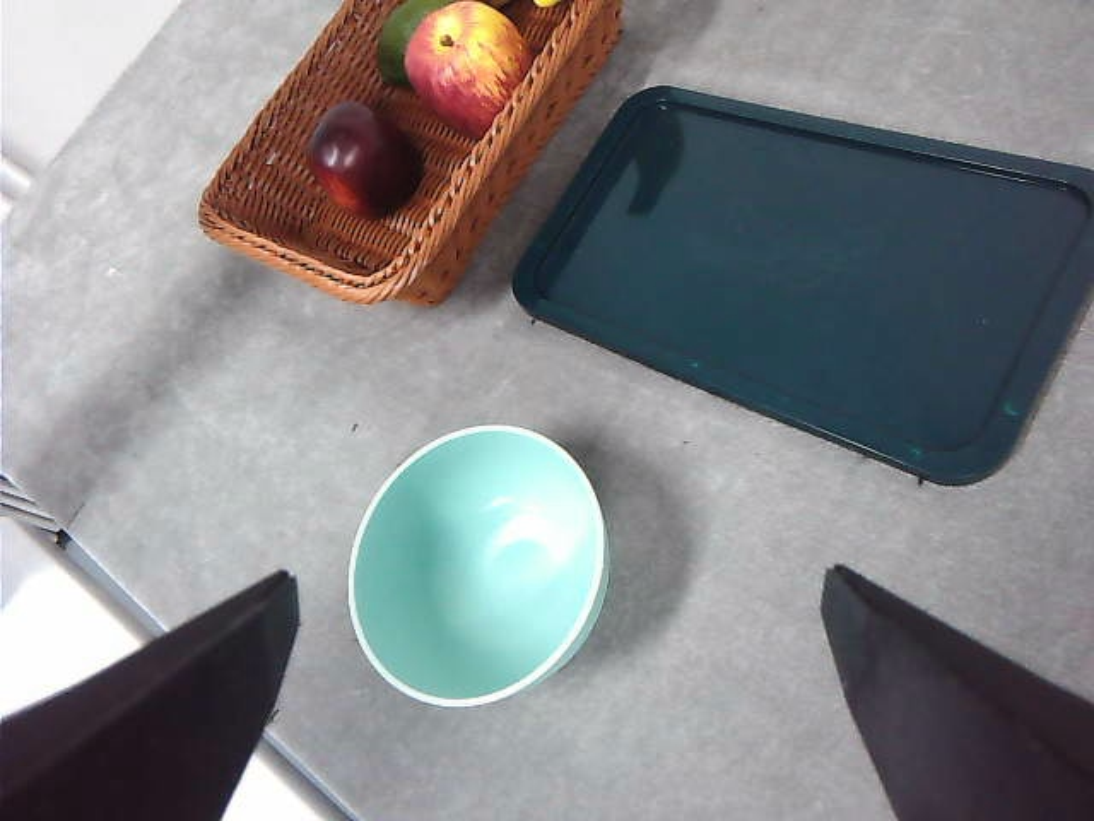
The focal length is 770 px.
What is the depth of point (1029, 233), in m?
0.349
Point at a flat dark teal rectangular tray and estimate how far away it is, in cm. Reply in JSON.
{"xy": [821, 276], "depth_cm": 37.9}
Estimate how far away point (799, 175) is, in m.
0.407
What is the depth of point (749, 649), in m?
0.325
